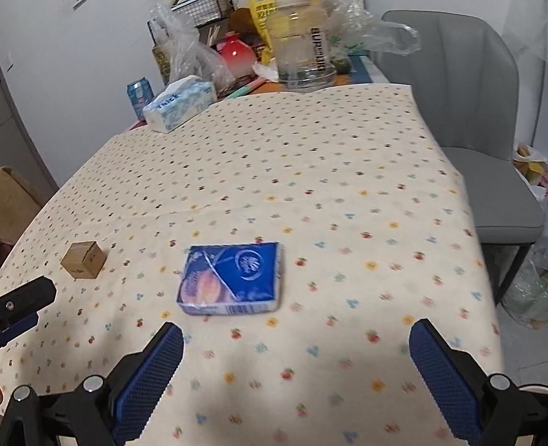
| camera range to the spot at (495, 207) | 59.3 centimetres |
| depth reading for the spot at (190, 128) | 52.5 centimetres |
| distance camera to the spot at (269, 444) | 12.8 centimetres |
| further back: the spot at (517, 341) or the spot at (246, 316) | the spot at (517, 341) |
| the spot at (378, 8) depth value | 72.7 centimetres |
| camera depth of the spot at (140, 103) | 67.1 centimetres |
